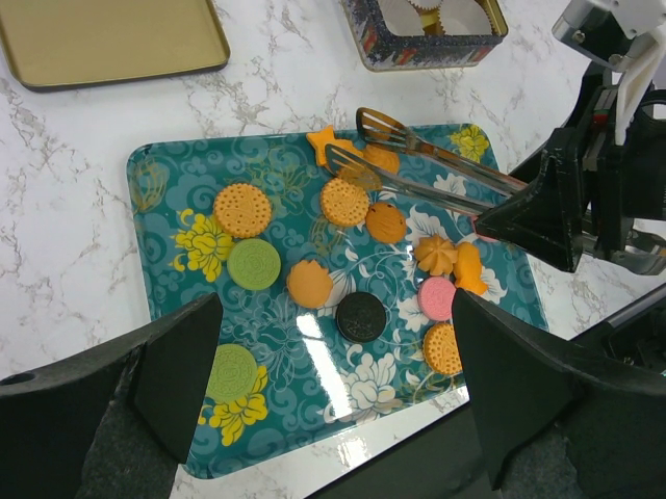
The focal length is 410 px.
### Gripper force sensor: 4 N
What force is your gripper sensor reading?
My gripper force sensor is reading 4 N.

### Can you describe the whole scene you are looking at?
A teal floral tray holding cookie-like pieces in orange, green, pink and black sits on a marble-look surface. A pair of metallic tongs reaches over it from the right, next to a black mechanical device. An empty gold tray and part of a patterned box are also visible beyond it.

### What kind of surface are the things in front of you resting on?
They are resting on a white surface with grey marble-like veining.

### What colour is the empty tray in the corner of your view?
Gold or tan

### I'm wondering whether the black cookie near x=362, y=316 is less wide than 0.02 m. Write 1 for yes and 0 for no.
0

